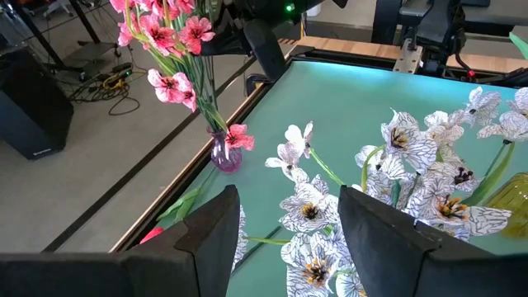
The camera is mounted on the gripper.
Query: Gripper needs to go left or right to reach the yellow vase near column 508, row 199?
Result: The side of the gripper that the yellow vase near column 508, row 199 is on is the right.
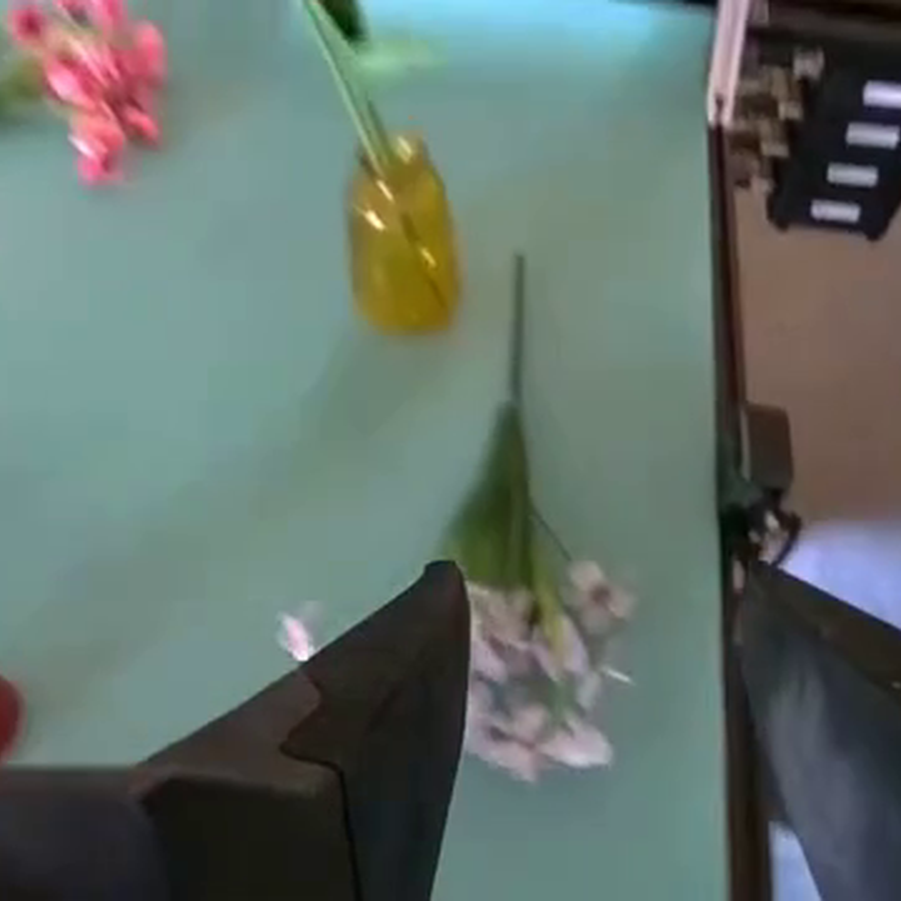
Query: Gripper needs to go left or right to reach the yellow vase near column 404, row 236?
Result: The side of the gripper that the yellow vase near column 404, row 236 is on is the left.
